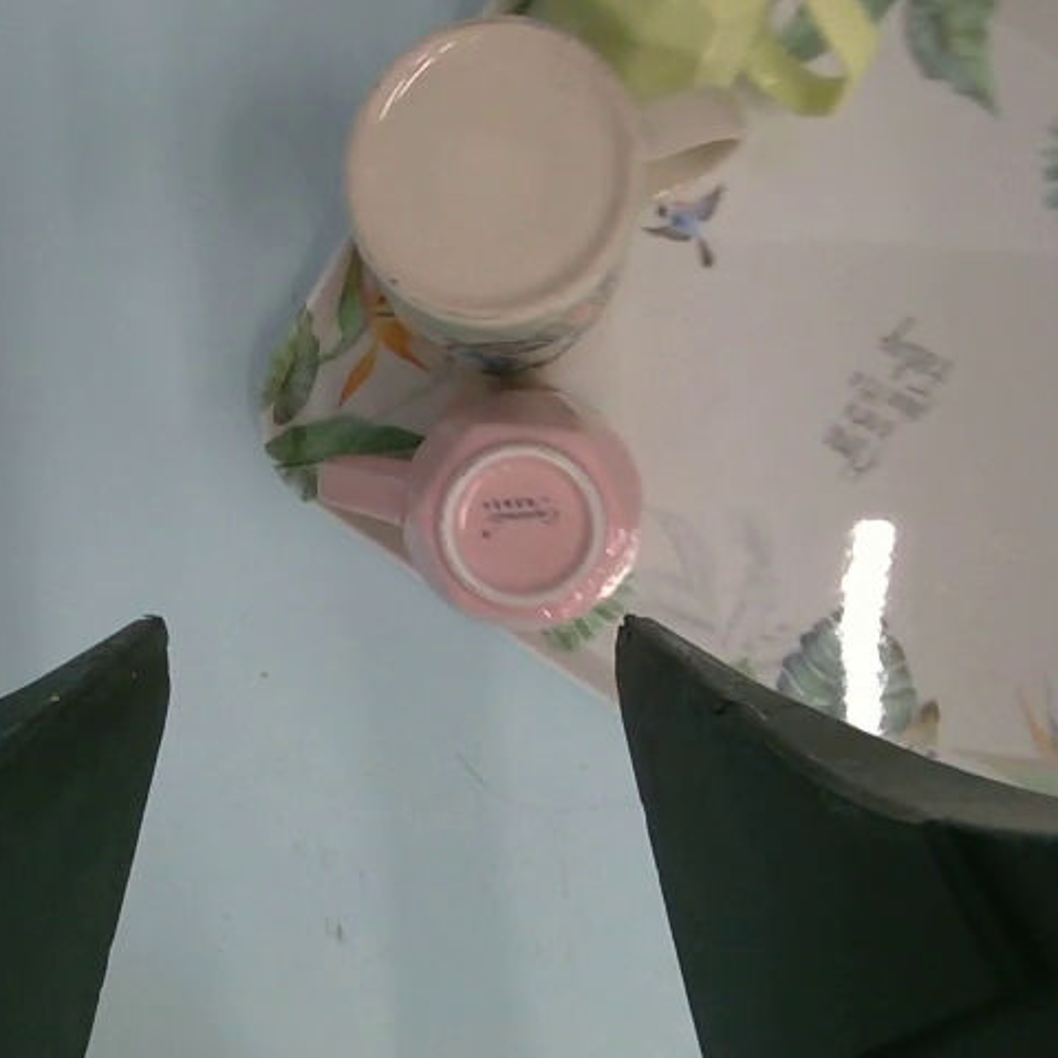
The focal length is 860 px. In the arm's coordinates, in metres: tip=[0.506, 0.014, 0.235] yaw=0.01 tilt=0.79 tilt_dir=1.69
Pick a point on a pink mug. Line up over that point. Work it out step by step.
Pink mug: at (519, 501)
Where the gripper would land: (438, 561)
Error right in the image ≈ 0.023 m
Error up in the image ≈ 0.018 m
Image right, in the arm's axes = (cos(yaw), sin(yaw)) = (cos(0.01), sin(0.01)) = (1.000, 0.010)
Image up, in the arm's axes = (-sin(yaw), cos(yaw)) = (-0.010, 1.000)
Move = error right × image right + error up × image up = 0.023 × (1.000, 0.010) + 0.018 × (-0.010, 1.000) = (0.023, 0.018) m
Goal = tip + move = (0.506, 0.014) + (0.023, 0.018) = (0.529, 0.032) m
Length of the move = √(0.023² + 0.018²) = 0.029 m
Lined up before moving (within 0.02 m)? 0.029 ≥ 0.02, so no
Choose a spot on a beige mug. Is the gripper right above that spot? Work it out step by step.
Beige mug: at (505, 164)
Where the gripper would land: (438, 561)
Error right in the image ≈ 0.019 m
Error up in the image ≈ 0.103 m
Image right, in the arm's axes = (cos(yaw), sin(yaw)) = (cos(0.01), sin(0.01)) = (1.000, 0.010)
Image up, in the arm's axes = (-sin(yaw), cos(yaw)) = (-0.010, 1.000)
Move = error right × image right + error up × image up = 0.019 × (1.000, 0.010) + 0.103 × (-0.010, 1.000) = (0.018, 0.103) m
Goal = tip + move = (0.506, 0.014) + (0.018, 0.103) = (0.524, 0.117) m
Length of the move = √(0.018² + 0.103²) = 0.105 m
Lined up (within 0.02 m)? 0.105 ≥ 0.02, so no
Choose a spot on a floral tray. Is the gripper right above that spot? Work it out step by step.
Floral tray: at (843, 353)
Where the gripper would land: (438, 561)
Error right in the image ≈ 0.151 m
Error up in the image ≈ 0.069 m
Image right, in the arm's axes = (cos(yaw), sin(yaw)) = (cos(0.01), sin(0.01)) = (1.000, 0.010)
Image up, in the arm's axes = (-sin(yaw), cos(yaw)) = (-0.010, 1.000)
Move = error right × image right + error up × image up = 0.151 × (1.000, 0.010) + 0.069 × (-0.010, 1.000) = (0.150, 0.071) m
Goal = tip + move = (0.506, 0.014) + (0.150, 0.071) = (0.656, 0.085) m
Length of the move = √(0.150² + 0.071²) = 0.166 m
Lined up (within 0.02 m)? 0.166 ≥ 0.02, so no
